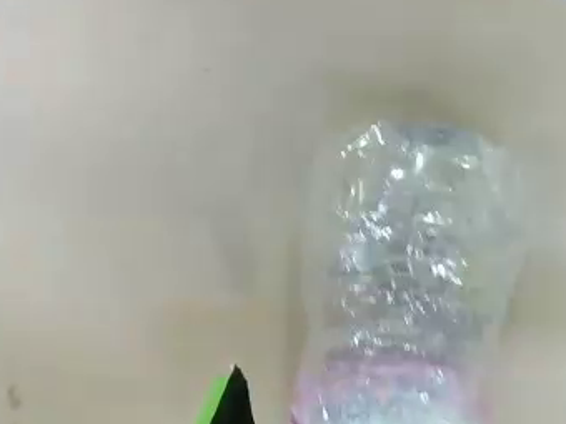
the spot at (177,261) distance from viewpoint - 17 cm.
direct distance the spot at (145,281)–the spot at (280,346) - 4 cm.
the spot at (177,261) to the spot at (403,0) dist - 10 cm.
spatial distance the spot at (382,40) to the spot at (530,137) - 5 cm.
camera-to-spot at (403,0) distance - 15 cm.
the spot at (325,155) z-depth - 16 cm.
